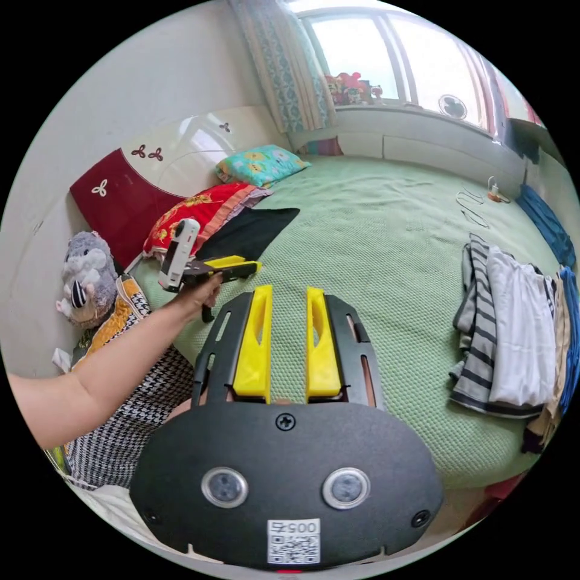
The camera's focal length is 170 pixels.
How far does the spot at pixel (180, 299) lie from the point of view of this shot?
about 9.7 in
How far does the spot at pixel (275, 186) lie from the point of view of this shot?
about 28.2 in
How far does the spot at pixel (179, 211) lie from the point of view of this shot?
about 19.7 in
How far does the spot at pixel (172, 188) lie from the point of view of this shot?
about 22.5 in
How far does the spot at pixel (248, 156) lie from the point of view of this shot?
about 26.7 in
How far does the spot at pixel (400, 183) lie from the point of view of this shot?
about 21.2 in
